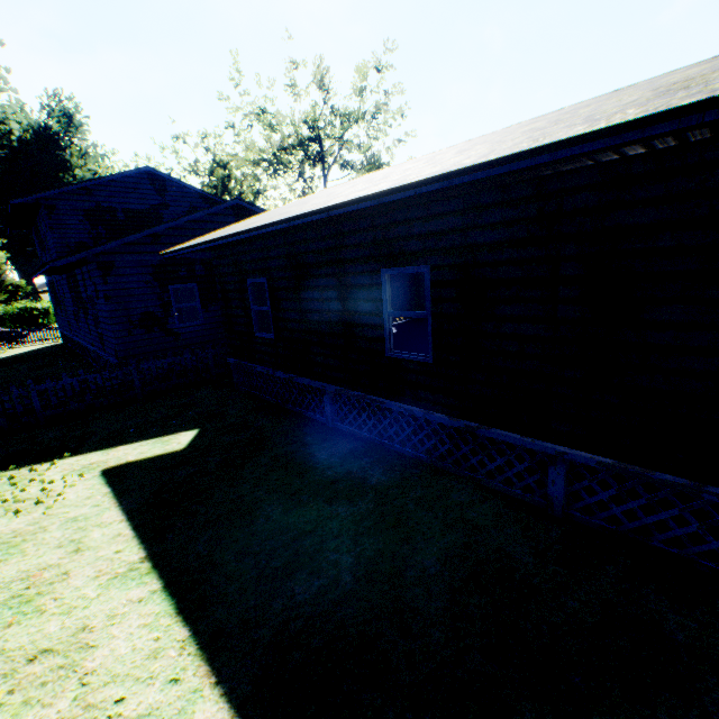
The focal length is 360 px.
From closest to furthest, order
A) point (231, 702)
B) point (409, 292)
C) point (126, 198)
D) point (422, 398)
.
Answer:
point (231, 702)
point (422, 398)
point (409, 292)
point (126, 198)

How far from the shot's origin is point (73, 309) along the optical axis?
18469 millimetres

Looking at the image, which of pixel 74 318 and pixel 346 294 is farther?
pixel 74 318

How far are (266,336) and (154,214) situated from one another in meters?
17.2

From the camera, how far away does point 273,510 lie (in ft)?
18.7

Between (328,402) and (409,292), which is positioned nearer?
(328,402)

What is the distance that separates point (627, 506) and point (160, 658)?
5.51 metres

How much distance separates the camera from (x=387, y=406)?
690 centimetres

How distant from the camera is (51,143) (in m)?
57.2

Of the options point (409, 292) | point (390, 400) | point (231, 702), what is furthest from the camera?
point (409, 292)

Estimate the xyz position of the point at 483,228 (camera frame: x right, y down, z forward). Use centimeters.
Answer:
(170, -179, 492)

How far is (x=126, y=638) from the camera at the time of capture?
3.79m

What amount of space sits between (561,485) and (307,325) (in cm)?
584

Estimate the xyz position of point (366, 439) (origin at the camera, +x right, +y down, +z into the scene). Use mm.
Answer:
(159, 1745, 7809)

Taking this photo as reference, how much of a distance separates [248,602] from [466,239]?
17.7 ft

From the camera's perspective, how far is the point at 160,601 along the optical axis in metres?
4.21

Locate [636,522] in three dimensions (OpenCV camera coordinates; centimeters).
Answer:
(343, 202, 445)

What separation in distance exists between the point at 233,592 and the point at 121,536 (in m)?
2.34

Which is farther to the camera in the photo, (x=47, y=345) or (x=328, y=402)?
(x=47, y=345)

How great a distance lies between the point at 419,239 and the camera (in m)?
5.69

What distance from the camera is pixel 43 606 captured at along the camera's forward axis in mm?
4270

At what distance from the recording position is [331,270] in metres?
7.33

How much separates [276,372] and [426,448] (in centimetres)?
455
